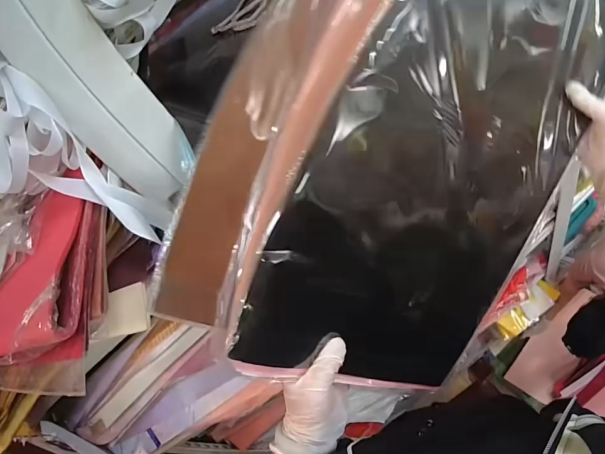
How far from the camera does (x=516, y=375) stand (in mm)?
1364

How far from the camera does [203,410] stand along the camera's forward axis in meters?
0.575

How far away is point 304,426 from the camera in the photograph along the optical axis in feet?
1.152

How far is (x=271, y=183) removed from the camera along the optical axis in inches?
11.80

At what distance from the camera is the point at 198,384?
0.569 m

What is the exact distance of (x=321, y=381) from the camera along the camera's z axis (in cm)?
33.8

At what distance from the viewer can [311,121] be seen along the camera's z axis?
0.292m

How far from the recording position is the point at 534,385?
1320mm
